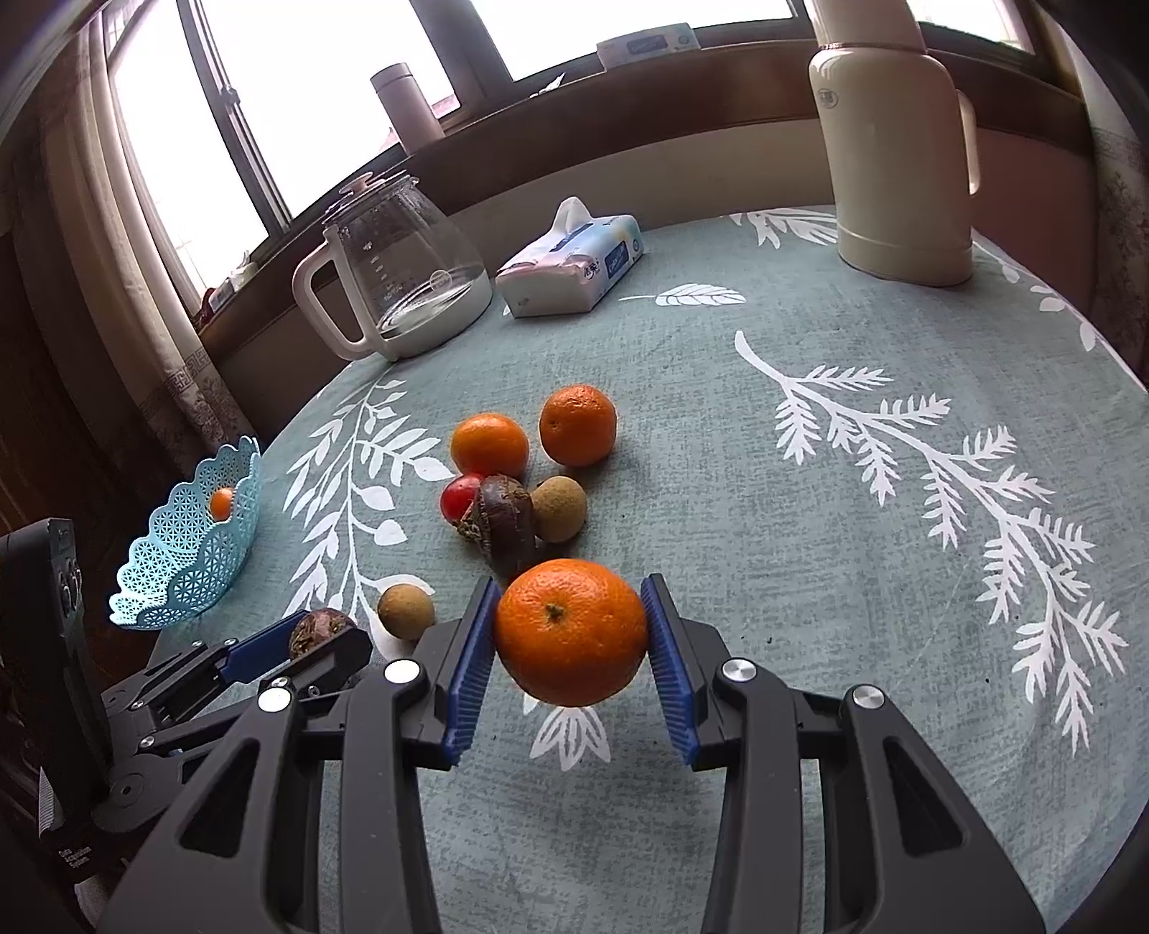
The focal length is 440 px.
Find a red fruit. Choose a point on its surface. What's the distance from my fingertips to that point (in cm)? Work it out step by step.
Where the fingertips would meet: pixel (575, 595), depth ≈ 12.9 cm
Red fruit: pixel (457, 497), depth ≈ 20.1 cm
Forward = object depth - fingertip depth = 20.1 - 12.9 = 7.2 cm
Right of the fingertips ≈ -5.4 cm
Down from the fingertips ≈ -2.6 cm
Straight-line distance = √(forward² + right² + down²) = √(7.2² + (-5.4)² + (-2.6)²) = 9.4 cm
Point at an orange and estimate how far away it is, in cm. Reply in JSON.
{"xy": [568, 621], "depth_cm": 9.8}
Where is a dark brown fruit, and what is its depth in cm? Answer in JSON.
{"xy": [317, 627], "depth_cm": 15.9}
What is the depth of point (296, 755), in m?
0.052
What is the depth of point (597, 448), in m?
0.206
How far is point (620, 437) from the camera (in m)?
0.224
